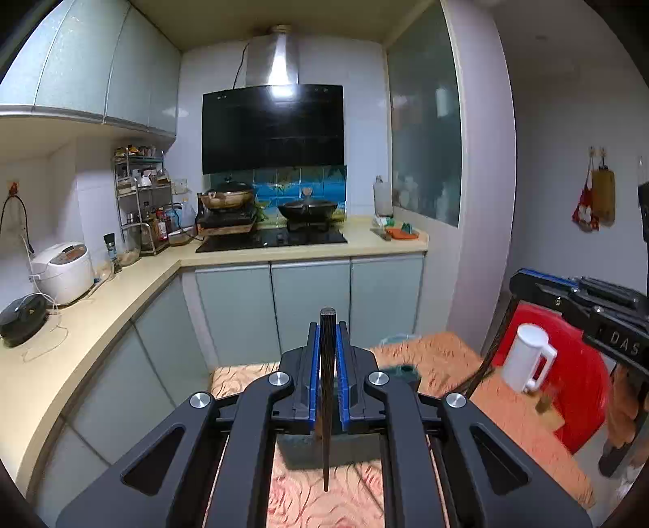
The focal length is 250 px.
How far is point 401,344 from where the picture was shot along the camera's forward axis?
62.1 centimetres

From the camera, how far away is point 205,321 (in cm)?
114.9

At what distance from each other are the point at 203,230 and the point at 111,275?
0.508 meters

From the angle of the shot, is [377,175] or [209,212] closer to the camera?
[209,212]

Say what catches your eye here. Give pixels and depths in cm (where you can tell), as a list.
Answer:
- dark chopstick (327,406)
- red chair (576,366)
- white jug (527,358): 58.0 cm

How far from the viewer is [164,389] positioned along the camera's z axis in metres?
0.737

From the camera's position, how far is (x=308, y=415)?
6.7 cm

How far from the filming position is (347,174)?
152.0 cm

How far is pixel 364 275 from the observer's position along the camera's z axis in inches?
45.95

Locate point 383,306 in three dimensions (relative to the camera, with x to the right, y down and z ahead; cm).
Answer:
(30.2, 18.5, 124.5)

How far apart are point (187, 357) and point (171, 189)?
3.465ft

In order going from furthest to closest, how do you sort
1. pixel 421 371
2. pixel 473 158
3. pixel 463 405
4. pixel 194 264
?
pixel 194 264 > pixel 473 158 > pixel 421 371 > pixel 463 405

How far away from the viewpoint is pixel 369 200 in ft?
5.247

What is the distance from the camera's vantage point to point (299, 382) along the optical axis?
0.080m

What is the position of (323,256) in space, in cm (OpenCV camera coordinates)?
(-0.3, -5.7, 111.2)

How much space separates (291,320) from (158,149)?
1.319 metres

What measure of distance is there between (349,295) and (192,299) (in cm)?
77.3
